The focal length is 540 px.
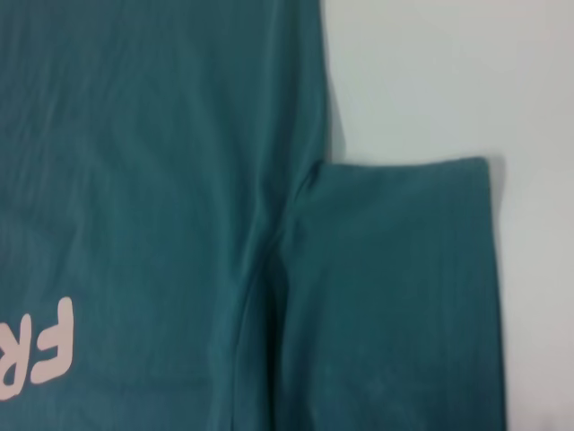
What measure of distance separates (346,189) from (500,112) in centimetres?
7.7

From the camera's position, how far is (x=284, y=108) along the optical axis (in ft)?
0.99

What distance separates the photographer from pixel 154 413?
27.2 cm

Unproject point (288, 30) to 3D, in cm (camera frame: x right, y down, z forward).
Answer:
(-0.2, -11.2, 32.5)

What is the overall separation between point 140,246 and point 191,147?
6.6 cm

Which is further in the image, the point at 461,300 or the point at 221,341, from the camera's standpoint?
the point at 221,341

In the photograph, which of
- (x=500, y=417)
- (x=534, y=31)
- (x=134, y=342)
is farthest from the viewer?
(x=134, y=342)

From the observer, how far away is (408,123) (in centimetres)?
26.5

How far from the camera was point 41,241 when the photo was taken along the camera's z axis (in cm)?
37.0

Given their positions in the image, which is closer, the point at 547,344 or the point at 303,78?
the point at 547,344

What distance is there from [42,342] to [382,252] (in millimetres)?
219

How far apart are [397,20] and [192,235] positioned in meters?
0.16

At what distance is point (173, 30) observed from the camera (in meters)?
0.39

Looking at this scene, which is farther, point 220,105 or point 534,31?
point 220,105

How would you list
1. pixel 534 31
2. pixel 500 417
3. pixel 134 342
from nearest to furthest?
pixel 500 417 → pixel 534 31 → pixel 134 342

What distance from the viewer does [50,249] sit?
362 mm

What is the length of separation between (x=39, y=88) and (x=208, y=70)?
18.0cm

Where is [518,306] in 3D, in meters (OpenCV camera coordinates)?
(0.088, 0.034, 0.212)

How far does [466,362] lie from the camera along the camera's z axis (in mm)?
213

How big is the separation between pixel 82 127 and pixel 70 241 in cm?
9.2

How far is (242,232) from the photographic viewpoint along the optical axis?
0.927 ft

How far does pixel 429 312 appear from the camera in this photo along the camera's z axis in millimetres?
227

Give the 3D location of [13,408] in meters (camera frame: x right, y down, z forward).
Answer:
(-0.164, 0.112, 0.324)
